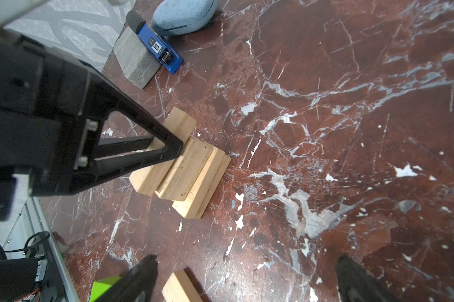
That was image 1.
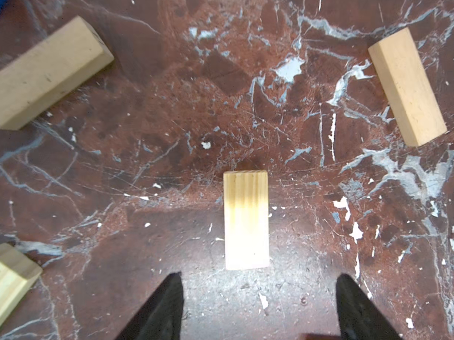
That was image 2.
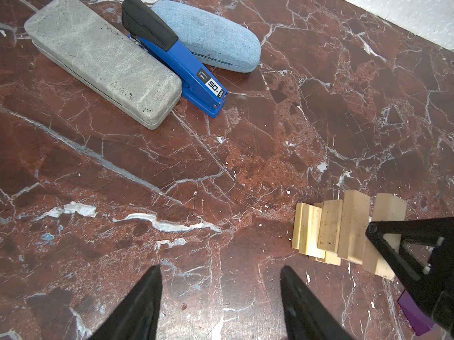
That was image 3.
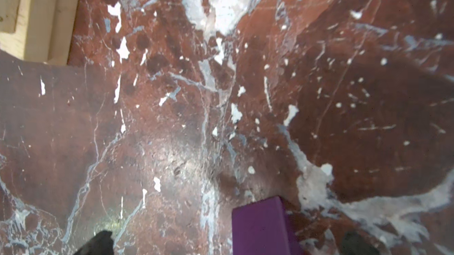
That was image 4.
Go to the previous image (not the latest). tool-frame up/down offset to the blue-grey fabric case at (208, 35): up 12.3 cm
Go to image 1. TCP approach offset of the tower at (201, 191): 9.5 cm
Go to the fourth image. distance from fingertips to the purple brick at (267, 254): 2.6 cm
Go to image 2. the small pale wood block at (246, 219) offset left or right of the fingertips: left 0.9 cm
